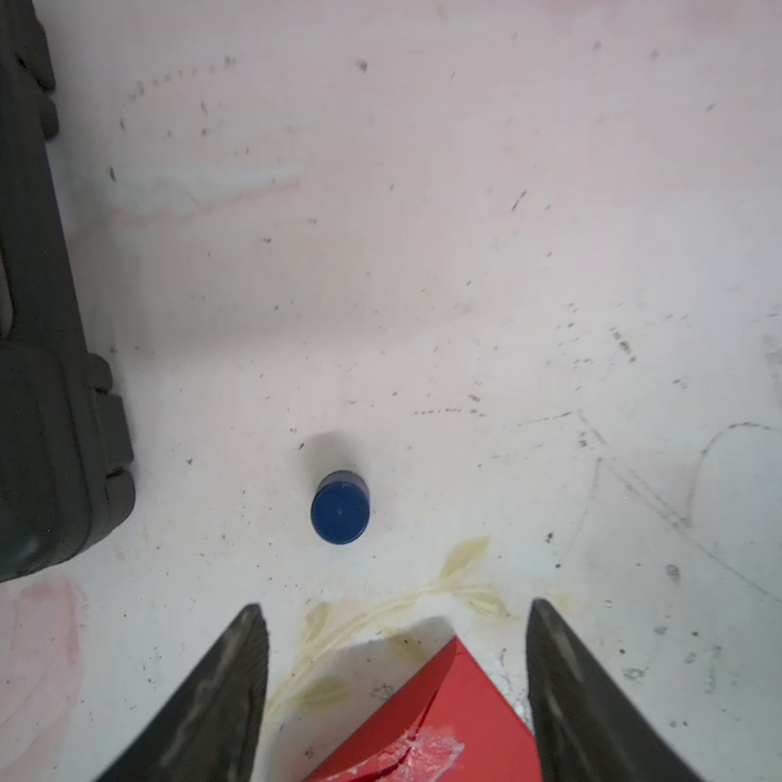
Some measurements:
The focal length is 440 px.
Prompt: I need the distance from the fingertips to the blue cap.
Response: around 0.090 meters

